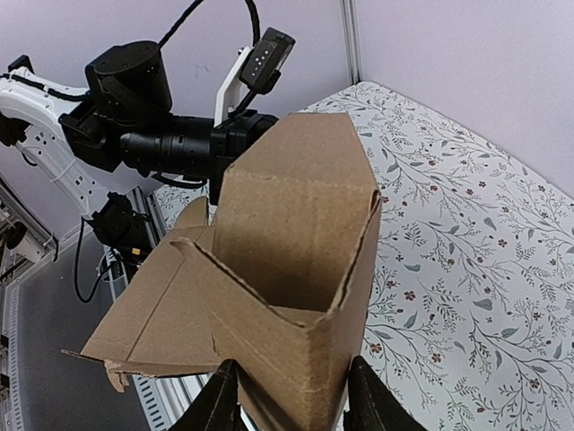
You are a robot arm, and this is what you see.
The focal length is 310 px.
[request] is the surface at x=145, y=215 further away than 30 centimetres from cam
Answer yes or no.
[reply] Yes
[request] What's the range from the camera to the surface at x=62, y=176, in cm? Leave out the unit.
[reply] 40.5
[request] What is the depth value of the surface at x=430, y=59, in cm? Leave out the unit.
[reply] 62.7
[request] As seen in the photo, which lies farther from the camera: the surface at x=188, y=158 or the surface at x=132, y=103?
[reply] surface at x=188, y=158
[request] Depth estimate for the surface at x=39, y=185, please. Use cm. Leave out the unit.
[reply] 57.7
